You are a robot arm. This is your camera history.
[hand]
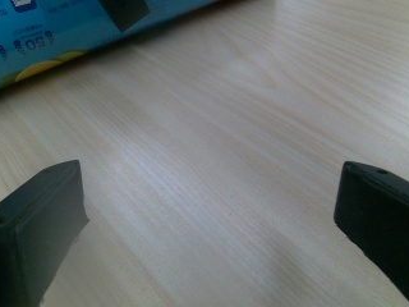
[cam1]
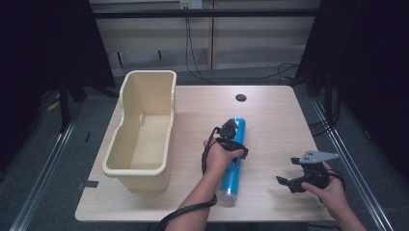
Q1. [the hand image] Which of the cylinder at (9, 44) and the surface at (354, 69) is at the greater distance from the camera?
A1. surface at (354, 69)

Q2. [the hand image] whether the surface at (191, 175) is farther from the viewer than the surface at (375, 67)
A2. No.

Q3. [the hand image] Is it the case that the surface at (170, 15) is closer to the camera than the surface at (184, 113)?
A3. No.

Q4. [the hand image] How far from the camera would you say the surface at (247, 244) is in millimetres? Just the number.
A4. 133

